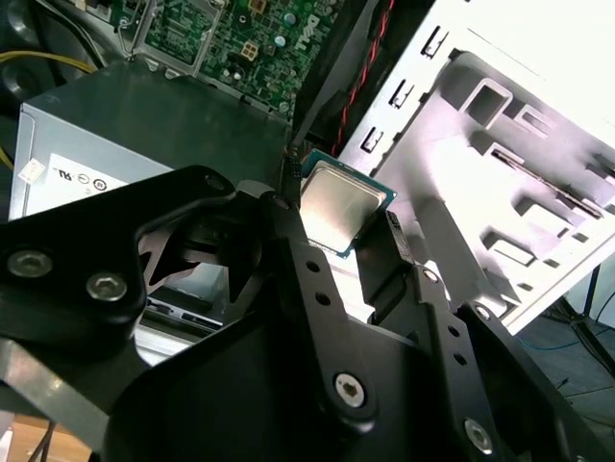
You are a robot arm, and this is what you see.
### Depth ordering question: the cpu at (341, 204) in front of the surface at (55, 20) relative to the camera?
yes

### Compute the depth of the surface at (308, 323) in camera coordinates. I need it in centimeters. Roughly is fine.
7 centimeters from the camera.

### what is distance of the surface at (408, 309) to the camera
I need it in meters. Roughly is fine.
Its depth is about 0.11 meters.

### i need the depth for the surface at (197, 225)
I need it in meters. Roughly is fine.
Its depth is about 0.11 meters.

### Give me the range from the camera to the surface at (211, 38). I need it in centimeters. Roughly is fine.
I'd say 28 centimeters.

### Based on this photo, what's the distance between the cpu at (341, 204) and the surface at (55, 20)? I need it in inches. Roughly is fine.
It comes to 11 inches.

